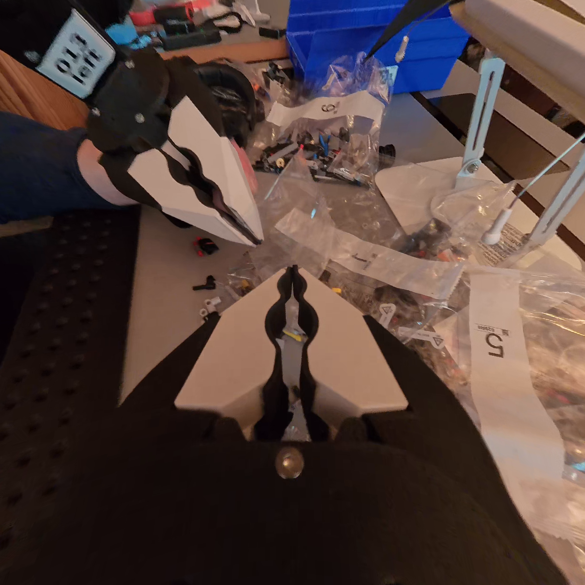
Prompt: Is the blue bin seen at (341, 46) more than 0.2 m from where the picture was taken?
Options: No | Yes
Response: Yes

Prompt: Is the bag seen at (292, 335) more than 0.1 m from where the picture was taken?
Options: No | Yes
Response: Yes

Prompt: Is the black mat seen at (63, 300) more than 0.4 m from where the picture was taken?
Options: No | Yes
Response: No

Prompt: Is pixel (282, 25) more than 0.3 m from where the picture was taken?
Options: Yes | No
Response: Yes

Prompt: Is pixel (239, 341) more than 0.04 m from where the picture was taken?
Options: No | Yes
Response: Yes

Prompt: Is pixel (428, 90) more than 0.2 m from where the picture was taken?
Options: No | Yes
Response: Yes

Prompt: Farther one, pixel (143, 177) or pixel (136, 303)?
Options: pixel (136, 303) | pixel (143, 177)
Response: pixel (136, 303)

